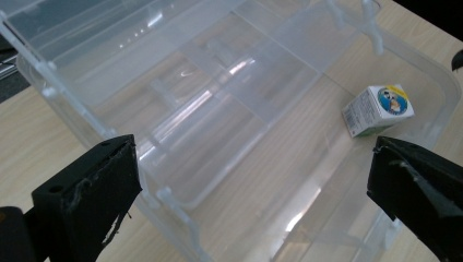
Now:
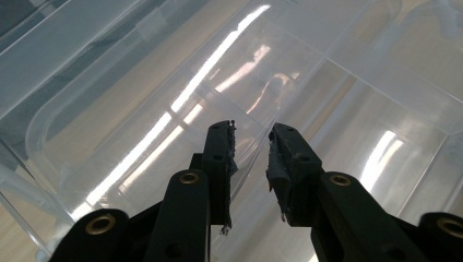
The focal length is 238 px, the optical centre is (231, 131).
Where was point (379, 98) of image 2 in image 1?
[304, 77]
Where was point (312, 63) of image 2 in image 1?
[257, 49]
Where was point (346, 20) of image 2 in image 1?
[286, 22]
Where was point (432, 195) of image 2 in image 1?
[336, 145]
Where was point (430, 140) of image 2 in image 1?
[338, 108]
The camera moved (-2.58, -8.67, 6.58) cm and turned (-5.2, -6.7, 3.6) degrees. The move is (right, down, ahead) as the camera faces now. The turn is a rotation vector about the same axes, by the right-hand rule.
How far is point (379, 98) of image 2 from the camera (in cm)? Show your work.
Same point in image 1: (304, 77)
Lens distortion: small
Corrected for the turn = (304, 77) rotated by (5.2, 6.7, -3.6) degrees = (334, 45)
Shift in y = 45 − 98 = -53 px
Pixels from centre = 45 − 131 = -86 px
Depth = (focal length × move down − pixels from centre × move ahead) ÷ shift = (238 × (-8.67) − (-86) × 6.58) ÷ (-53) = (-2063.46 − (-565.88)) ÷ (-53) = -1497.58 ÷ (-53) = 28.3 cm
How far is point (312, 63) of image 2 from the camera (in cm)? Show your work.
Same point in image 1: (257, 49)
Lens distortion: small
Corrected for the turn = (257, 49) rotated by (5.2, 6.7, -3.6) degrees = (281, 20)
Shift in y = 20 − 63 = -43 px
Pixels from centre = 20 − 131 = -111 px
Depth = (focal length × move down − pixels from centre × move ahead) ÷ shift = (238 × (-8.67) − (-111) × 6.58) ÷ (-43) = (-2063.46 − (-730.38)) ÷ (-43) = -1333.08 ÷ (-43) = 31.0 cm
